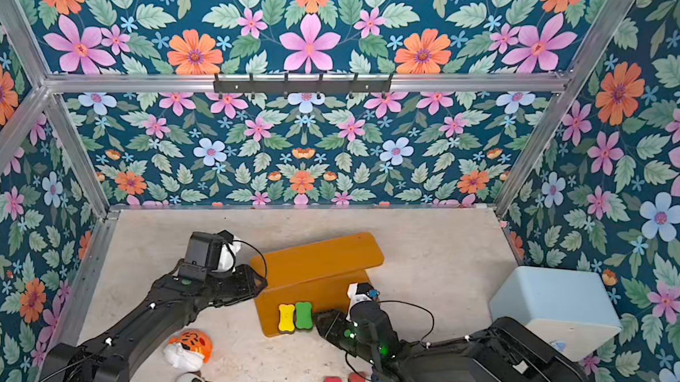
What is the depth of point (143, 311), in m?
0.577
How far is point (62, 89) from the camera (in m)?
0.957
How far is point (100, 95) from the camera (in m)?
0.994
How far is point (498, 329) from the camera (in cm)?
54.3
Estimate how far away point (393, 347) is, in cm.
76.0
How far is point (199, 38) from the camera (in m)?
0.890
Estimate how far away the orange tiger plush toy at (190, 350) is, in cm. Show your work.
Edge pixels: (174, 366), (205, 335)
Physical size ≈ 9.0 cm
Size in pixels = √((205 - 174)² + (366 - 335)²) = 44 px
Focal length ≈ 420 px
Depth = focal length × physical size / size in pixels = 420 × 9.0 / 44 = 85.9 cm
